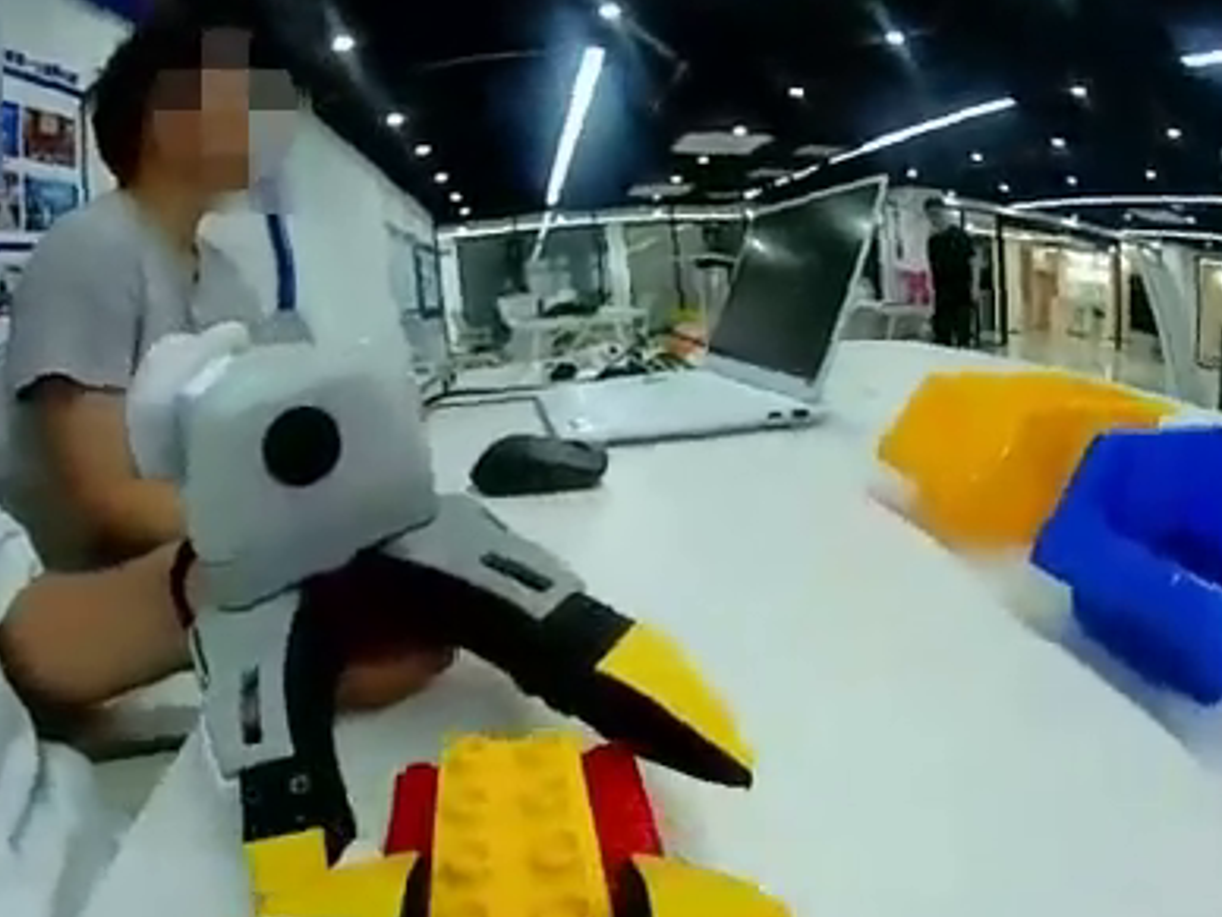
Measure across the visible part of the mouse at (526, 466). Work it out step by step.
Actual size ~ 9.5 cm
Opposite edges: (473, 466), (606, 466)
Apparent size = 606 - 473 = 133 px
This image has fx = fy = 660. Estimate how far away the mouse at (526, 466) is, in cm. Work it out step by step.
Depth = focal length * actual size / apparent size = 660 * 9.5 / 133 = 47.1 cm
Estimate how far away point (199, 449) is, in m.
0.174
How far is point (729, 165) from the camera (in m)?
4.934
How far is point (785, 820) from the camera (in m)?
0.160
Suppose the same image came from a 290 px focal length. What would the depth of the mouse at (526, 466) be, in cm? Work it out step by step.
Depth = focal length * actual size / apparent size = 290 * 9.5 / 133 = 20.7 cm
